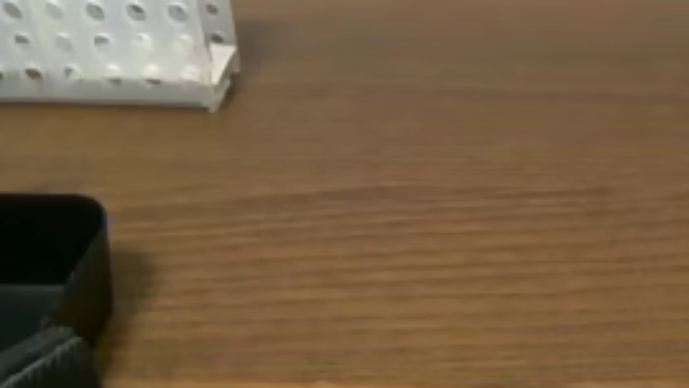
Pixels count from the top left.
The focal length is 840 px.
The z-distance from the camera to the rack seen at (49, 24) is 47.7 centimetres.
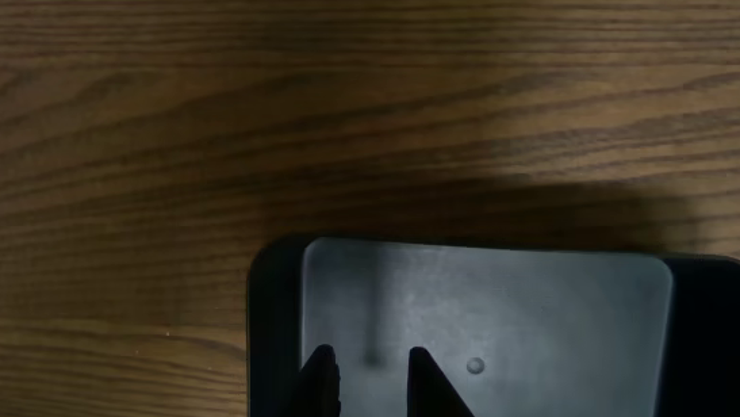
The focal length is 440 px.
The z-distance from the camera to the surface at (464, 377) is 20.0 centimetres.
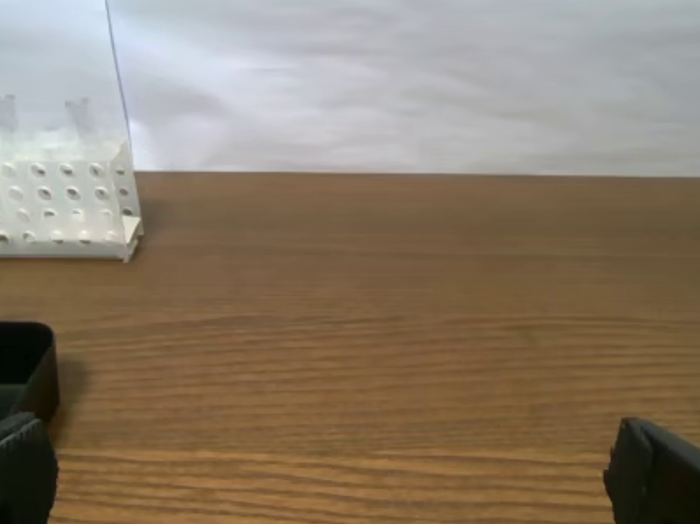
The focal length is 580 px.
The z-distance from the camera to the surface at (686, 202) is 59.1 centimetres.
